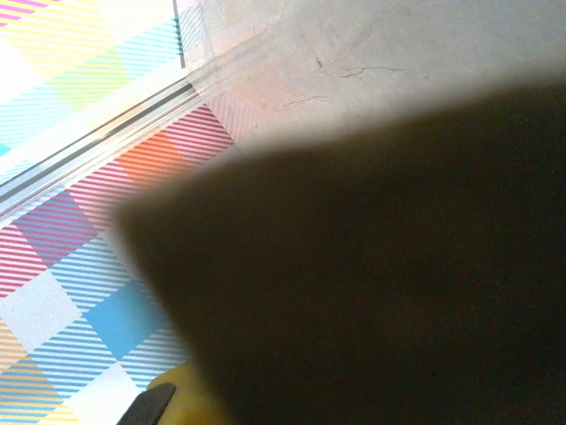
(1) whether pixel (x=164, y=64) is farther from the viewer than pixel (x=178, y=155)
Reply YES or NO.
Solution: NO
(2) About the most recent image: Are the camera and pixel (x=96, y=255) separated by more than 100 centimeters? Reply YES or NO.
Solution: NO
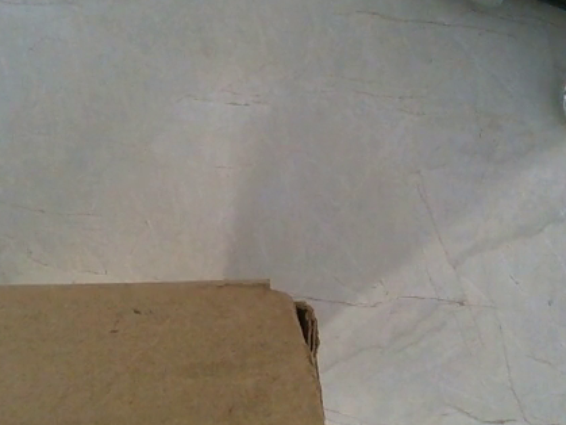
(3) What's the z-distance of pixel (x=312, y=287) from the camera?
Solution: 22.8 centimeters
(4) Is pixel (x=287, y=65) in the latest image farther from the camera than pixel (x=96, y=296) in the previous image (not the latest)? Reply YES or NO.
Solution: NO
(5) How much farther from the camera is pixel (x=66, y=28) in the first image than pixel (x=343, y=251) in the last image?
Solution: 11.0 centimeters
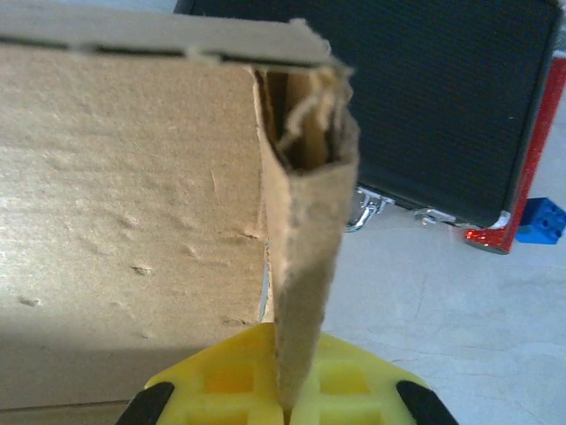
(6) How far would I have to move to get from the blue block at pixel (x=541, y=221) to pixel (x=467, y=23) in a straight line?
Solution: 18.2 centimeters
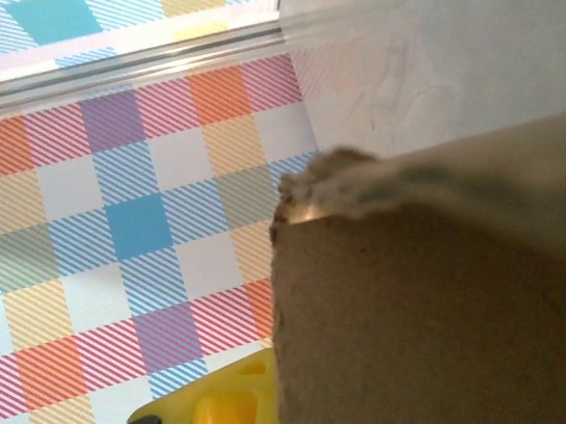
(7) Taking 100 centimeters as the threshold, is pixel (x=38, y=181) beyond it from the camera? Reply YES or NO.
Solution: NO
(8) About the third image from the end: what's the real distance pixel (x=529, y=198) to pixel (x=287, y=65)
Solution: 11.4 centimeters
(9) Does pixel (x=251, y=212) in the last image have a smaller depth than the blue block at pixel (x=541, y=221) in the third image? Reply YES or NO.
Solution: NO
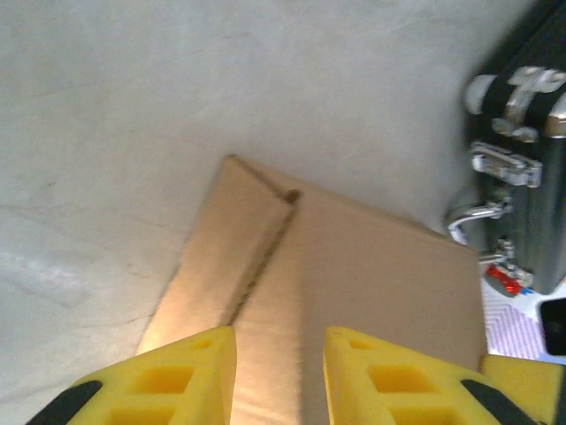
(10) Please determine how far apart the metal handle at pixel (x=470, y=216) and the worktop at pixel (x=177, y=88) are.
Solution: 23.8 centimeters
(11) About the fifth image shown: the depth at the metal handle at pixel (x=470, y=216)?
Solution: 26.3 centimeters
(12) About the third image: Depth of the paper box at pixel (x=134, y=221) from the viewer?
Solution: 8.1 centimeters
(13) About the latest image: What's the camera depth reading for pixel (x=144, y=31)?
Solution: 10.0 centimeters
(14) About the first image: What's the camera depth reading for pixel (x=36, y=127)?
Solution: 43.6 centimeters
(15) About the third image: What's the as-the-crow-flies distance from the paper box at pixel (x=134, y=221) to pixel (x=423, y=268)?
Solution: 30.9 centimeters
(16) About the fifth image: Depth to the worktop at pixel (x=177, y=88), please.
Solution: 11.3 centimeters
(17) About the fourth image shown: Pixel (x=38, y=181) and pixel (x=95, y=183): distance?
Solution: 8.5 centimeters
